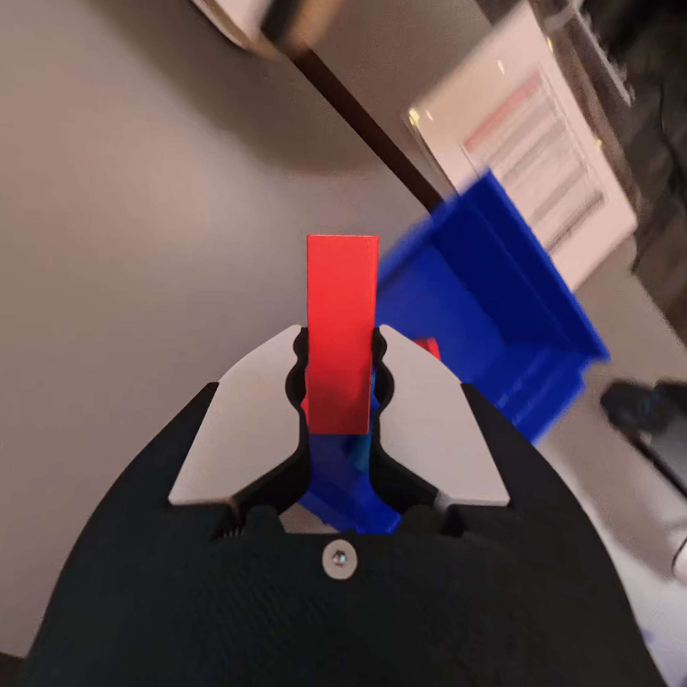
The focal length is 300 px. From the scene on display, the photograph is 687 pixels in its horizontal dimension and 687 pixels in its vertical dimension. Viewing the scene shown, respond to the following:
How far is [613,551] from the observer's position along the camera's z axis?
53.2 centimetres

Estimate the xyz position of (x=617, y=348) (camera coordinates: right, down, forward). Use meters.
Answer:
(0.407, 0.008, 0.459)

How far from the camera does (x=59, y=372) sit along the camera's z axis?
252mm

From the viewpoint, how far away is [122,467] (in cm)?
27.6

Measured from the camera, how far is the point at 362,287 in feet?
0.418

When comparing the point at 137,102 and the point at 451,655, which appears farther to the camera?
the point at 137,102

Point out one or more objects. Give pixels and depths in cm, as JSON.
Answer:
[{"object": "blue bin", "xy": [499, 310], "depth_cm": 33.4}]

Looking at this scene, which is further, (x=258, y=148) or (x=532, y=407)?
(x=532, y=407)

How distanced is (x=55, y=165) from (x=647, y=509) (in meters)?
0.923

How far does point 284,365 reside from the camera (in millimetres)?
101

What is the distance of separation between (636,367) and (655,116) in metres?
1.493

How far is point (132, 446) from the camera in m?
0.275

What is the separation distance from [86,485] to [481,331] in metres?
0.427

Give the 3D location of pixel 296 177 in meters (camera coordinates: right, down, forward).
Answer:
(-0.044, -0.153, 0.283)

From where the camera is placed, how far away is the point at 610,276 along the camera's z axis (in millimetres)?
403

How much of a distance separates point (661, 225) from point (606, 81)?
650mm

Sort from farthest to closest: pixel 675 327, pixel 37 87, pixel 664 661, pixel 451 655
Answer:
1. pixel 675 327
2. pixel 664 661
3. pixel 37 87
4. pixel 451 655

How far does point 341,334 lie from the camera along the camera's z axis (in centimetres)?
13.2
